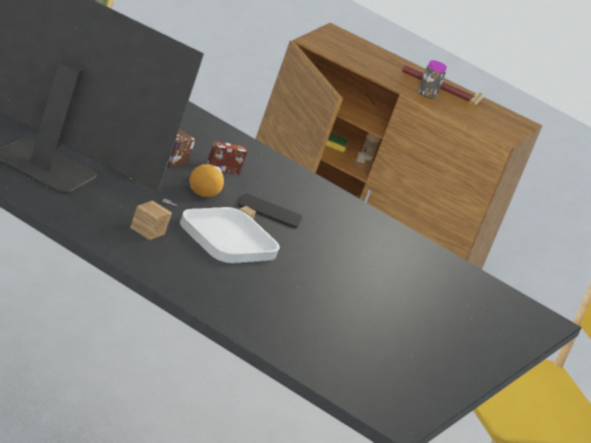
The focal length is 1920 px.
A straight line from the box near <227, 157> to the cube near <150, 220> would be 0.51 m long.
The direct distance between the tray near <229, 234> and the phone near <271, 210> works out to 0.21 m.
A string stretched from pixel <577, 317> to pixel <282, 431> would measure 0.95 m.
Relative to the camera, the phone near <271, 210> sits at a depth of 4.83 m.
